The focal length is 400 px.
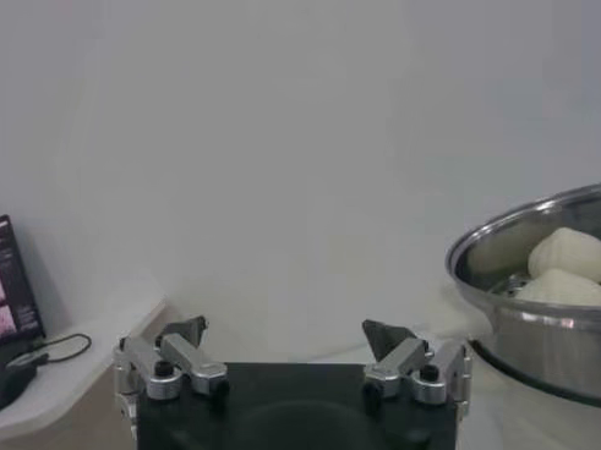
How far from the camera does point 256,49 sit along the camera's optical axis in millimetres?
672

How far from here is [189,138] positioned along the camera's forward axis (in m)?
0.708

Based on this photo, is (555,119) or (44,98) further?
(44,98)

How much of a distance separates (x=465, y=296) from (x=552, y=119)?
0.439 metres

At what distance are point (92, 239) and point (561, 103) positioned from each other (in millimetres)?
840

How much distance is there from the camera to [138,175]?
2.384 feet

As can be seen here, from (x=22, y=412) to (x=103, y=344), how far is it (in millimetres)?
161

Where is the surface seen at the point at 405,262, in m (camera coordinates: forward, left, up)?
(0.718, -0.182, -0.065)

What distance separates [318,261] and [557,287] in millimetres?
422

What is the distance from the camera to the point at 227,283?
0.750 metres

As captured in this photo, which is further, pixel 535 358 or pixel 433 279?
pixel 433 279

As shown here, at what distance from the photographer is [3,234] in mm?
737

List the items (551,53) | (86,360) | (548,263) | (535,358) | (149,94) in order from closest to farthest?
(535,358) < (548,263) < (86,360) < (551,53) < (149,94)

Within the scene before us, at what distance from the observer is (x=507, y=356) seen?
13.01 inches

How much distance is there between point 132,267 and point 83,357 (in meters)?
0.221

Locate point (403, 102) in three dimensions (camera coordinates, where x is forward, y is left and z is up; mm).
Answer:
(668, -166, 200)

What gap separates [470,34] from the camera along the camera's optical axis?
63.8cm

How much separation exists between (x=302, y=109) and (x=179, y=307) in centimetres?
43.7

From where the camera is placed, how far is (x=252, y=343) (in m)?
0.769

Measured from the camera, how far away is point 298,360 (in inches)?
30.28

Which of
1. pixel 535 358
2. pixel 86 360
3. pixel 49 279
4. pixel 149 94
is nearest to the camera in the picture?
pixel 535 358

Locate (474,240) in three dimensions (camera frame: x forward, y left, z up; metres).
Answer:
(0.463, -0.193, -0.017)

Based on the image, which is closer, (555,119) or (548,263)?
(548,263)
